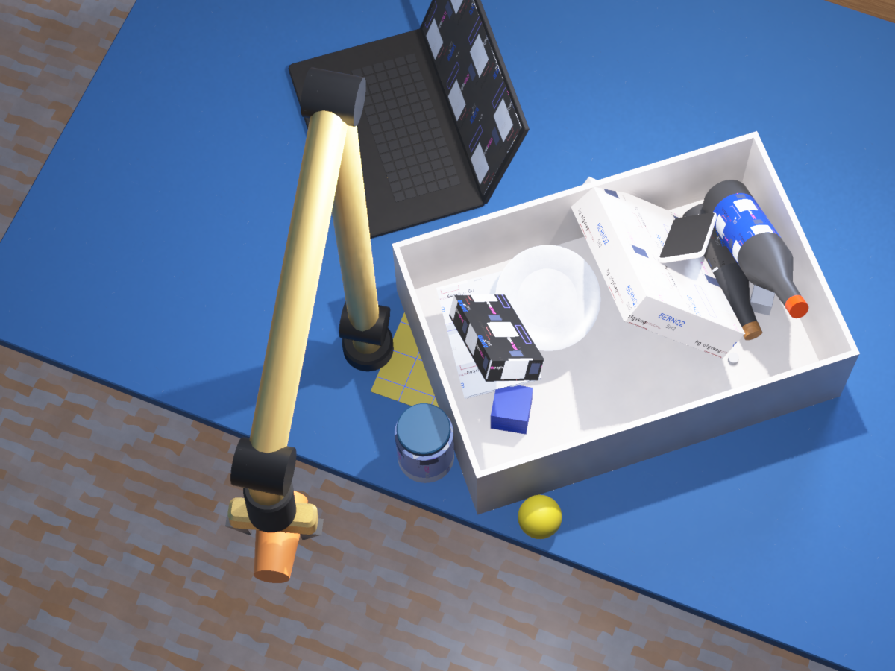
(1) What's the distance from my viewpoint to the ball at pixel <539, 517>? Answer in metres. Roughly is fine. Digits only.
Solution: 2.8
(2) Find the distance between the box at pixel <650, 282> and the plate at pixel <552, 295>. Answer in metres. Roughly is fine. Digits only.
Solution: 0.2
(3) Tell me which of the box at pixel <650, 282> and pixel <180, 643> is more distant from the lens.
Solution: pixel <180, 643>
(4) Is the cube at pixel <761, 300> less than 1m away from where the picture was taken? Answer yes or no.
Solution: no
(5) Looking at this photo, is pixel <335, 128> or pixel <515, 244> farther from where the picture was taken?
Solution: pixel <515, 244>
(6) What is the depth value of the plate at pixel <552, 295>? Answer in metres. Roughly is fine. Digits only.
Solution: 2.9
